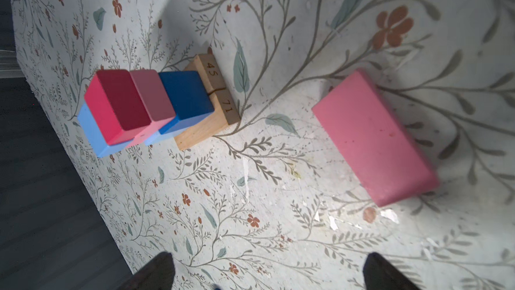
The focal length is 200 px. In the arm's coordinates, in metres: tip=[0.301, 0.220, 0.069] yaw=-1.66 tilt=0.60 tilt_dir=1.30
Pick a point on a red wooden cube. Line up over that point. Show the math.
Red wooden cube: pixel (113, 100)
Going straight down, the gripper lands at: (313, 200)
Gap right in the picture ≈ -0.080 m
Gap up in the picture ≈ 0.069 m
Picture right, in the arm's axes = (cos(yaw), sin(yaw)) = (cos(-1.66), sin(-1.66)) = (-0.089, -0.996)
Picture up, in the arm's axes = (-sin(yaw), cos(yaw)) = (0.996, -0.089)
Move = gap right × picture right + gap up × picture up = -0.080 × (-0.089, -0.996) + 0.069 × (0.996, -0.089) = (0.076, 0.074) m
Target = tip + move = (0.301, 0.220) + (0.076, 0.074) = (0.377, 0.294) m
Length of the move = √(0.076² + 0.074²) = 0.106 m
Lined up before the move (within 0.02 m)? 0.106 ≥ 0.02, so no
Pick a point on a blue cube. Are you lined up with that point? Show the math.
Blue cube: pixel (183, 84)
Going straight down, the gripper lands at: (313, 200)
Gap right in the picture ≈ -0.083 m
Gap up in the picture ≈ 0.074 m
Picture right, in the arm's axes = (cos(yaw), sin(yaw)) = (cos(-1.66), sin(-1.66)) = (-0.089, -0.996)
Picture up, in the arm's axes = (-sin(yaw), cos(yaw)) = (0.996, -0.089)
Move = gap right × picture right + gap up × picture up = -0.083 × (-0.089, -0.996) + 0.074 × (0.996, -0.089) = (0.081, 0.076) m
Target = tip + move = (0.301, 0.220) + (0.081, 0.076) = (0.382, 0.296) m
Length of the move = √(0.081² + 0.076²) = 0.111 m
Lined up (within 0.02 m)? 0.111 ≥ 0.02, so no
